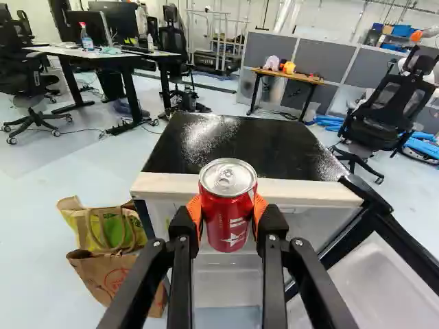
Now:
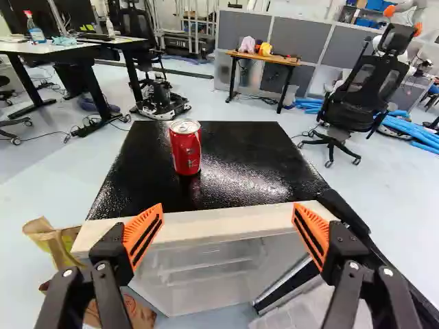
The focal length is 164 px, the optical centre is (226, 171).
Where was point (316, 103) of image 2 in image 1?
[337, 121]
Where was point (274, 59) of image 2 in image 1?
[296, 76]
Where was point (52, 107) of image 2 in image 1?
[90, 108]
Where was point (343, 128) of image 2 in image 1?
[366, 145]
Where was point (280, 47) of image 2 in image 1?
[303, 67]
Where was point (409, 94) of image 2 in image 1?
[436, 117]
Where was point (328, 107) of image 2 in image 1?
[350, 123]
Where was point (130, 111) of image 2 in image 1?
[158, 116]
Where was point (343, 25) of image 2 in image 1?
[368, 48]
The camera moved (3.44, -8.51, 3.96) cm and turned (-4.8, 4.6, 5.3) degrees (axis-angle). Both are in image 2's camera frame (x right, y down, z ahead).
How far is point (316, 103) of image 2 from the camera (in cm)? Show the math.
Same point in image 1: (337, 121)
Lens distortion: small
With the camera's turn undone = (337, 121) rotated by (4.8, -4.6, -5.3) degrees = (316, 99)
Disparity in y = 99 - 103 = -4 px, too small to triangulate
Depth ≈ 281.2 cm
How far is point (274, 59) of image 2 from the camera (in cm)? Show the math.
Same point in image 1: (296, 76)
Lens distortion: small
With the camera's turn undone = (296, 76) rotated by (4.8, -4.6, -5.3) degrees = (274, 54)
Disparity in y = 54 - 59 = -5 px, too small to triangulate
Depth ≈ 225.6 cm
